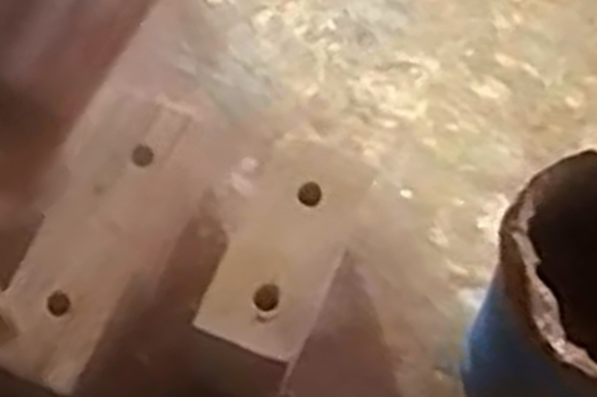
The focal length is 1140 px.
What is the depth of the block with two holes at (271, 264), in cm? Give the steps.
Edges: (321, 142), (234, 345)
True size ≈ 8.5 cm
Apparent size = √((321 - 234)² + (345 - 142)²) = 221 px
Distance from the camera = focal length · true size / apparent size = 1140 · 8.5 / 221 = 43.8 cm
